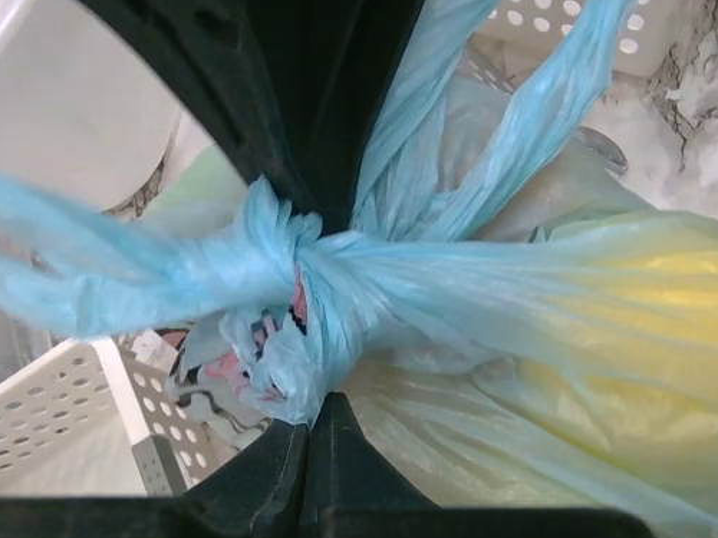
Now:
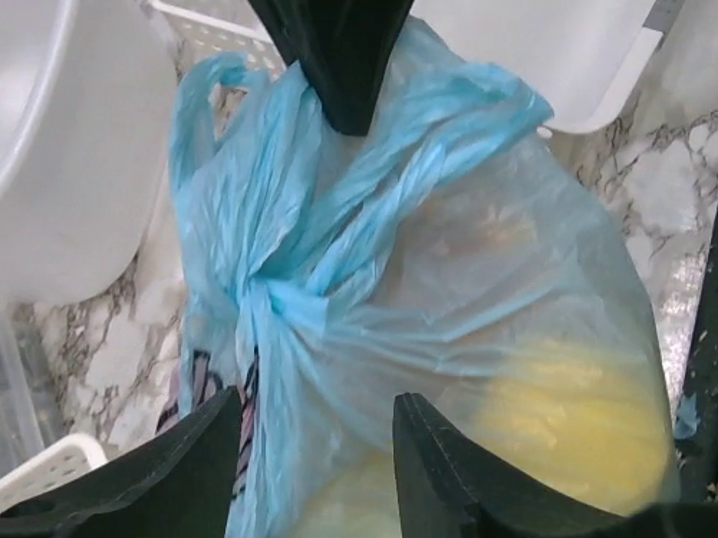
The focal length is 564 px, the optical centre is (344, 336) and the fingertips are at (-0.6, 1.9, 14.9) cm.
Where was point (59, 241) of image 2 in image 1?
[75, 127]
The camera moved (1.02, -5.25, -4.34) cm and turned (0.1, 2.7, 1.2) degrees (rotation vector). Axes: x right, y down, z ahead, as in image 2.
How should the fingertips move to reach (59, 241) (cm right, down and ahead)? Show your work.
Same point in image 1: (75, 127)
Lens distortion: small
Without the rotation = (75, 127) rotated by (-0.1, -2.7, -1.2) degrees = (37, 129)
Shift in y = 129 − 241 = -112 px
Pixels from centre = 129 − 336 = -207 px
Depth = (focal length × move down − pixels from centre × move ahead) ÷ shift = (564 × (-5.25) − (-207) × (-4.34)) ÷ (-112) = (-2961 − 898.38) ÷ (-112) = -3859.38 ÷ (-112) = 34.5 cm
Right of the camera ≈ -17.6 cm
Down from the camera ≈ -5.9 cm
From the fingertips = (right, down, depth) − fingertips = (-17.6, -5.9, 34.5) − (-0.6, 1.9, 14.9) = (-17.0, -7.8, 19.6) cm
Between the fingers? no
